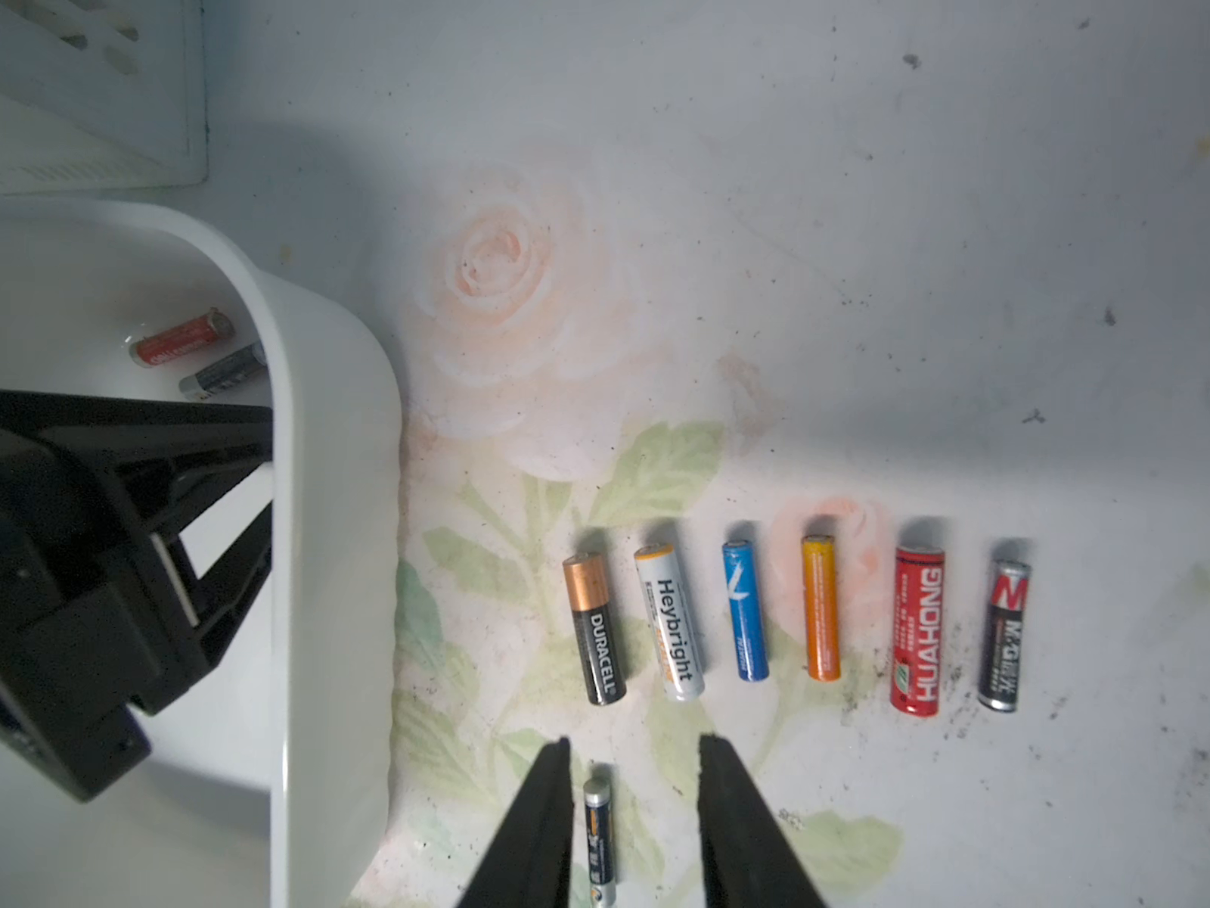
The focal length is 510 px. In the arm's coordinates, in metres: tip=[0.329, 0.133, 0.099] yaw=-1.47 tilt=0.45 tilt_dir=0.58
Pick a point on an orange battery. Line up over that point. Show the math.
Orange battery: at (820, 559)
Spot straight below the gripper: (671, 616)
Gap right in the image ≈ 0.046 m
Gap up in the image ≈ 0.019 m
Image right, in the arm's axes = (cos(yaw), sin(yaw)) = (cos(-1.47), sin(-1.47)) = (0.101, -0.995)
Image up, in the arm's axes = (-sin(yaw), cos(yaw)) = (0.995, 0.101)
Move = gap right × image right + gap up × image up = 0.046 × (0.101, -0.995) + 0.019 × (0.995, 0.101) = (0.024, -0.044) m
Target = tip + move = (0.329, 0.133) + (0.024, -0.044) = (0.353, 0.089) m
Distance to move = √(0.024² + (-0.044)²) = 0.050 m
Lined up before moving (within 0.02 m)? 0.050 ≥ 0.02, so no
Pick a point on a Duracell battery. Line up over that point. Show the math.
Duracell battery: at (587, 588)
Spot straight below the gripper: (671, 616)
Gap right in the image ≈ -0.028 m
Gap up in the image ≈ 0.007 m
Image right, in the arm's axes = (cos(yaw), sin(yaw)) = (cos(-1.47), sin(-1.47)) = (0.101, -0.995)
Image up, in the arm's axes = (-sin(yaw), cos(yaw)) = (0.995, 0.101)
Move = gap right × image right + gap up × image up = -0.028 × (0.101, -0.995) + 0.007 × (0.995, 0.101) = (0.004, 0.029) m
Target = tip + move = (0.329, 0.133) + (0.004, 0.029) = (0.333, 0.162) m
Distance to move = √(0.004² + 0.029²) = 0.029 m
Lined up before moving (within 0.02 m)? 0.029 ≥ 0.02, so no
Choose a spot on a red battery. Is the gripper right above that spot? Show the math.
Red battery: at (200, 332)
Spot straight below the gripper: (671, 616)
Gap right in the image ≈ -0.186 m
Gap up in the image ≈ 0.091 m
Image right, in the arm's axes = (cos(yaw), sin(yaw)) = (cos(-1.47), sin(-1.47)) = (0.101, -0.995)
Image up, in the arm's axes = (-sin(yaw), cos(yaw)) = (0.995, 0.101)
Move = gap right × image right + gap up × image up = -0.186 × (0.101, -0.995) + 0.091 × (0.995, 0.101) = (0.072, 0.194) m
Target = tip + move = (0.329, 0.133) + (0.072, 0.194) = (0.401, 0.327) m
Distance to move = √(0.072² + 0.194²) = 0.207 m
Lined up (within 0.02 m)? 0.207 ≥ 0.02, so no
